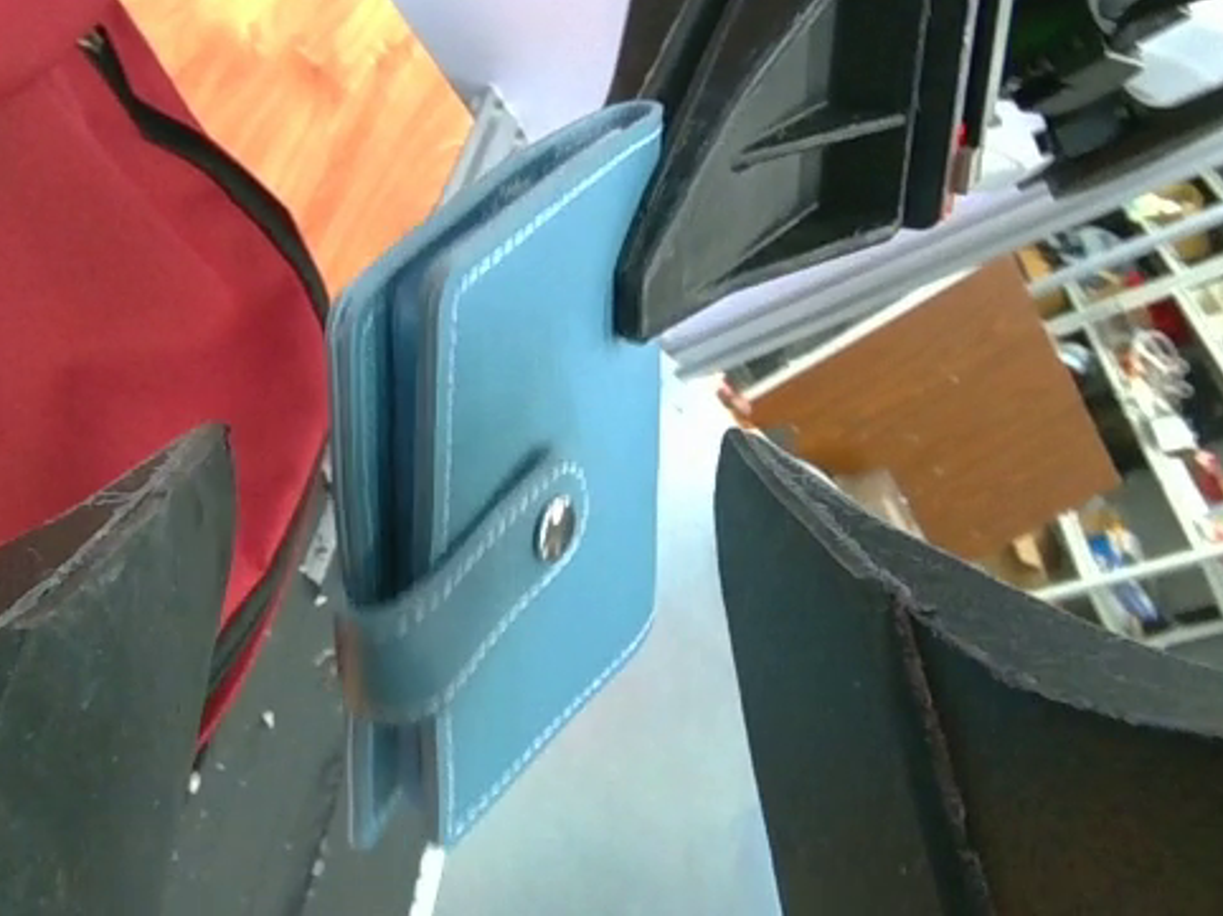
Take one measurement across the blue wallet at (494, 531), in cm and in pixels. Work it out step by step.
Physical size ≈ 10.0 cm
Edges: (492, 806), (497, 164)
Size in the image = √((497 - 492)² + (806 - 164)²) = 642 px
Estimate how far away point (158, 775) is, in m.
0.111
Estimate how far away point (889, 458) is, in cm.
263.9
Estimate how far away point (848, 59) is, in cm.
21.4
